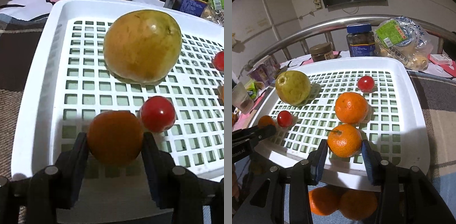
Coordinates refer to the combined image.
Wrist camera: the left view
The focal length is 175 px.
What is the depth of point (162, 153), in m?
0.093
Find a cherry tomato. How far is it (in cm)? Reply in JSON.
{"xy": [157, 114], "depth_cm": 12.8}
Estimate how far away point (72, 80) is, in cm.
16.2
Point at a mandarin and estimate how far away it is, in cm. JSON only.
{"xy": [115, 137], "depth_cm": 10.0}
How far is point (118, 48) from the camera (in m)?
0.136
